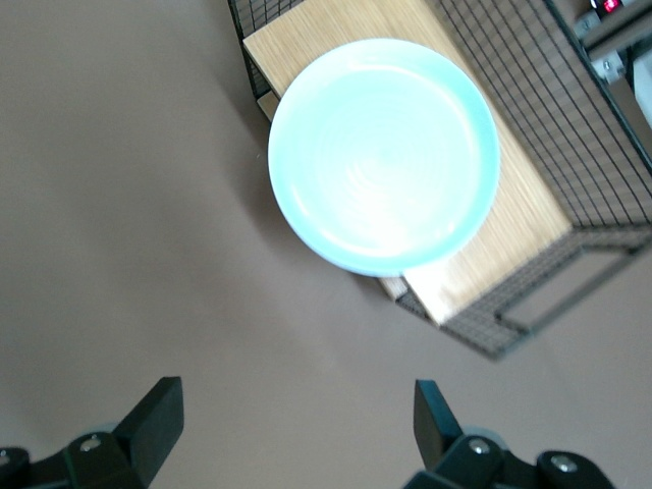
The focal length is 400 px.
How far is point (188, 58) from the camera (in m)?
0.466
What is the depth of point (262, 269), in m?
0.477
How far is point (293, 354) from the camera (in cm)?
48.2
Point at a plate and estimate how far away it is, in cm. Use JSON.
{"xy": [383, 158], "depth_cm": 30.4}
